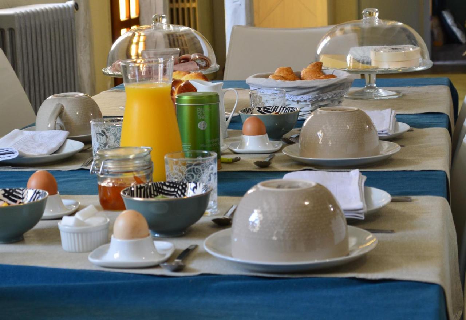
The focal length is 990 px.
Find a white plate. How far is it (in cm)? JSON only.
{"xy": [354, 242], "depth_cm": 128.3}
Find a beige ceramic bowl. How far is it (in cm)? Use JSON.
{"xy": [288, 223], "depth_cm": 121.6}
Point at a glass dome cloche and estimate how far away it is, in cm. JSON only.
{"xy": [162, 47], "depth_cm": 263.4}
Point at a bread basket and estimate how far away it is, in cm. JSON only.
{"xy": [308, 87], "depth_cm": 201.7}
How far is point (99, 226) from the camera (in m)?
1.317
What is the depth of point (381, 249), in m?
1.287
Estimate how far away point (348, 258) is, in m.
1.226
